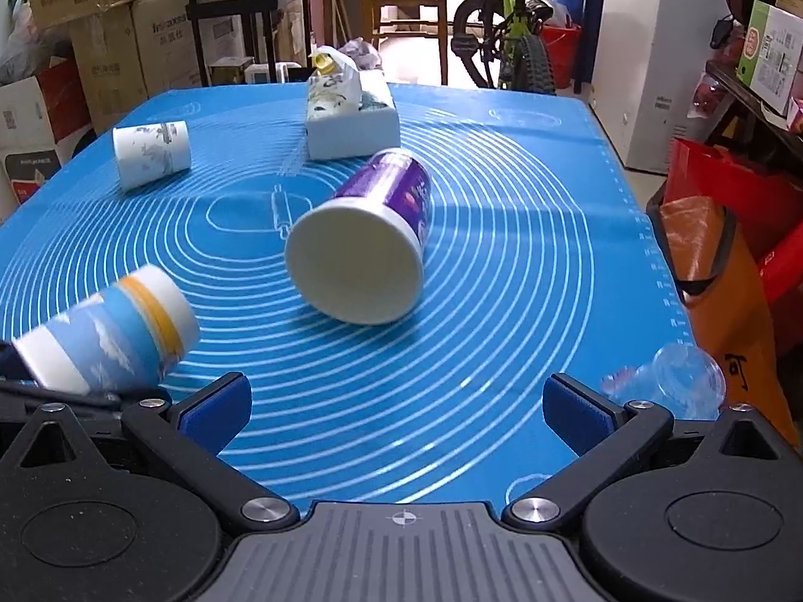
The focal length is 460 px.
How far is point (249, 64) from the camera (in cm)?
89.6
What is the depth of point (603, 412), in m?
0.100
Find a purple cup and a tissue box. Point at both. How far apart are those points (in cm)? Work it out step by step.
Purple cup: pixel (355, 249), depth ≈ 24.4 cm
Tissue box: pixel (359, 133), depth ≈ 42.0 cm
Difference in the image plane ≈ 12.0 cm
Depth difference = 42.0 - 24.4 = 17.6 cm
Straight-line distance = √(difference in the image plane² + depth difference²) = √(12.0² + 17.6²) = 21.3 cm
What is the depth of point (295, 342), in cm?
26.6
